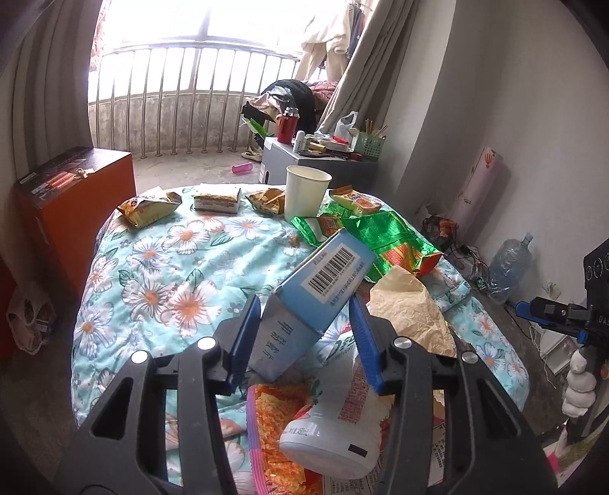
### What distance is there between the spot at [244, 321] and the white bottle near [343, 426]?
8.7 cm.

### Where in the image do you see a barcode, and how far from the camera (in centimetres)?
[319, 281], 11.3 cm

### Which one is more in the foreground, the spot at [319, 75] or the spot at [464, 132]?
The spot at [464, 132].

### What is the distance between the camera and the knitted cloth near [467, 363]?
Knitted cloth not visible.

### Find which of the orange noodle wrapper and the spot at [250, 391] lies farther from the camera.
The spot at [250, 391].

